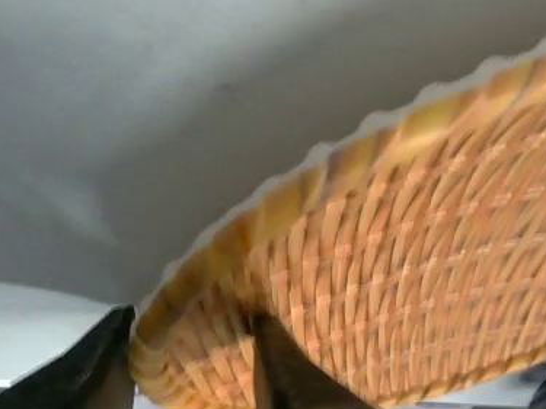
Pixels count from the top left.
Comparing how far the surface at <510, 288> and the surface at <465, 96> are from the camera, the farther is the surface at <510, 288>.
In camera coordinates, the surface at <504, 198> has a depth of 4.9 inches.
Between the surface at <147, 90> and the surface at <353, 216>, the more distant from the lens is the surface at <353, 216>.
